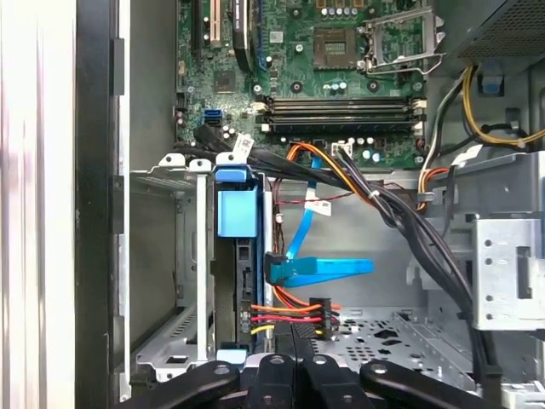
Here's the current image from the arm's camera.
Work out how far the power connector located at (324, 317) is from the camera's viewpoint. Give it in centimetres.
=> 20
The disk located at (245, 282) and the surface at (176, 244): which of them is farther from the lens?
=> surface at (176, 244)
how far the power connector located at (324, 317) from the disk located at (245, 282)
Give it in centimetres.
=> 5
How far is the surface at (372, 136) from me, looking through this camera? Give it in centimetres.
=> 33
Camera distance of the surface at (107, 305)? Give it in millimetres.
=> 179
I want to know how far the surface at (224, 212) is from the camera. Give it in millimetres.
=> 193
